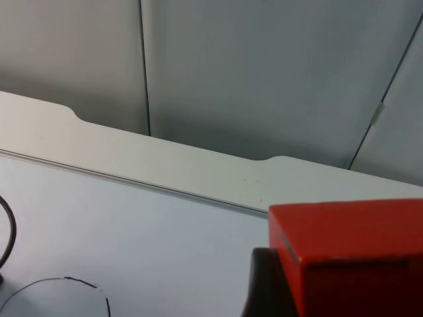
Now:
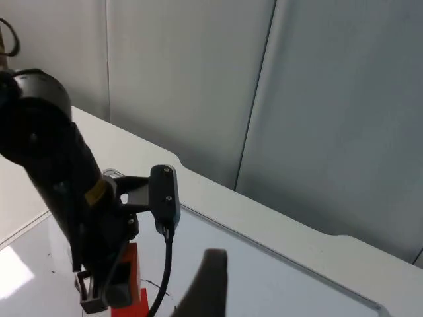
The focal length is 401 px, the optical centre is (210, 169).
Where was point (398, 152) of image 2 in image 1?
[316, 56]
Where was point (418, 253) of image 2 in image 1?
[353, 157]
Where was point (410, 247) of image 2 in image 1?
[345, 154]
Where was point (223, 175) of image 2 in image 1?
[132, 121]
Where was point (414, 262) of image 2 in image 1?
[349, 167]
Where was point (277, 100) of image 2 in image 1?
[169, 21]
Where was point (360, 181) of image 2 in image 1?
[282, 97]
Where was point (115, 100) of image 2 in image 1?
out of view
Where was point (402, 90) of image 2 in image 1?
out of view
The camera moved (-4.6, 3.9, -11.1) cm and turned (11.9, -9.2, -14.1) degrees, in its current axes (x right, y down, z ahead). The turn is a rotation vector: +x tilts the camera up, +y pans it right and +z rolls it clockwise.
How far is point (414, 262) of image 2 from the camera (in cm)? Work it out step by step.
Same point in image 1: (349, 167)
Lens distortion: small
Corrected for the turn = (349, 167) rotated by (-11.9, 9.2, 14.1) degrees = (416, 300)
Shift in y = 300 - 262 = 38 px
Pixels from centre = 300 - 169 = 131 px
Depth = (focal length * move down - pixels from centre * move ahead) / shift = (401 * 3.9 - 131 * (-11.1)) / 38 = (1563.9 - (-1454.1)) / 38 = 3018 / 38 = 79.4 cm
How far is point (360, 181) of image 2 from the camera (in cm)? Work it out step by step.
Same point in image 1: (282, 97)
Lens distortion: small
Corrected for the turn = (282, 97) rotated by (-11.9, 9.2, 14.1) degrees = (355, 207)
Shift in y = 207 - 181 = 26 px
Pixels from centre = 207 - 169 = 38 px
Depth = (focal length * move down - pixels from centre * move ahead) / shift = (401 * 3.9 - 38 * (-11.1)) / 26 = (1563.9 - (-421.8)) / 26 = 1985.7 / 26 = 76.4 cm
